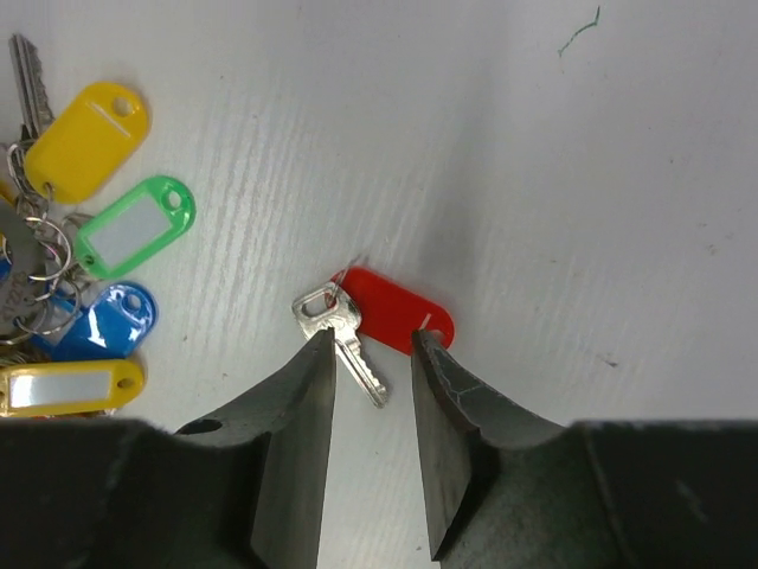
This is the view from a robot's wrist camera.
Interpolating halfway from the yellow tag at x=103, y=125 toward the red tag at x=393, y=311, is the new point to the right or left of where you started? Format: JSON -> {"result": "right"}
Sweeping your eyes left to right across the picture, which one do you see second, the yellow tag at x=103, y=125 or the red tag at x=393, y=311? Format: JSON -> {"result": "the red tag"}
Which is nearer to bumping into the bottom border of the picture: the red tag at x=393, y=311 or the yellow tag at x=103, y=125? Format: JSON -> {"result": "the red tag"}
